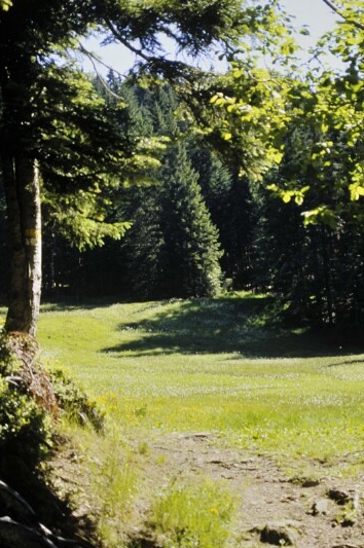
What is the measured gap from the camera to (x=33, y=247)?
32.2ft

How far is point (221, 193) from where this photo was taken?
48171 millimetres

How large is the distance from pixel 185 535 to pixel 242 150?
6.17 meters

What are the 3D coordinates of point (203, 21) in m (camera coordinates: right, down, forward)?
(0.32, -3.76, 8.91)

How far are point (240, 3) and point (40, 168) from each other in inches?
149

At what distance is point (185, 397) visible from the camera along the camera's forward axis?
17.3 metres

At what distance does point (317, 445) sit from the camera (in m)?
11.0

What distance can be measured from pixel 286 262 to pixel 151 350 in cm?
1657

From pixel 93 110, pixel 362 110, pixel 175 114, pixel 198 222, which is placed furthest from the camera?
pixel 198 222

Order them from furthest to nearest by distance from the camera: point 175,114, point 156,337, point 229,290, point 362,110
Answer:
point 229,290 > point 156,337 > point 175,114 > point 362,110

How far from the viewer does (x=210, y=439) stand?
11.8 m

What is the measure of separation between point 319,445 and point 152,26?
781 cm

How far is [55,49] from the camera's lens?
9.77 m

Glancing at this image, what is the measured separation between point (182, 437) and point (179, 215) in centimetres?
1955

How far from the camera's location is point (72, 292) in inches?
1302

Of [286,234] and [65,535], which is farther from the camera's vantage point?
[286,234]

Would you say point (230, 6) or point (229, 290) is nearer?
point (230, 6)

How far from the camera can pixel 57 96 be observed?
7922 millimetres

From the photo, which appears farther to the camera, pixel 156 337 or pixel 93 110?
pixel 156 337

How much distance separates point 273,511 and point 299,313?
37.5 metres

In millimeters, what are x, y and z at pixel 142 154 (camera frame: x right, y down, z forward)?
(-621, -1876, 9418)

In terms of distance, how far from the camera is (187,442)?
11.4 meters

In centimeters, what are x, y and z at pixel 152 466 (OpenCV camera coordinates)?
(-44, 292, 903)
